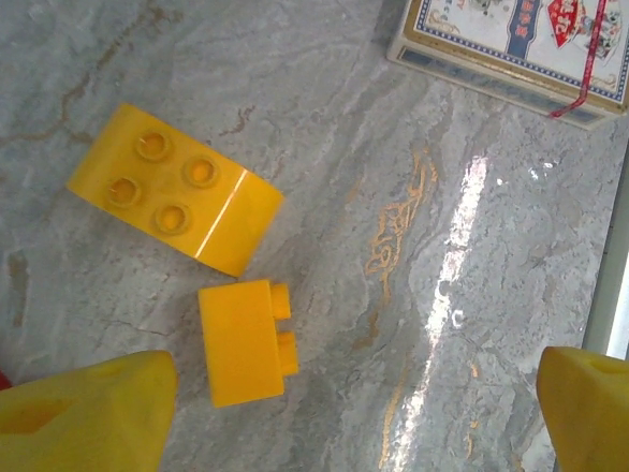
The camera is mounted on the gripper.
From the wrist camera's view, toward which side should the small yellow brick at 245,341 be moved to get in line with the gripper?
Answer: right
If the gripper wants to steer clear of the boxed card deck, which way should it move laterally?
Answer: left
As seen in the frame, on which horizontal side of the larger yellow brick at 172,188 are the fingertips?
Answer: right
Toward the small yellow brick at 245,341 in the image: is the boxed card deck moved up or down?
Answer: down
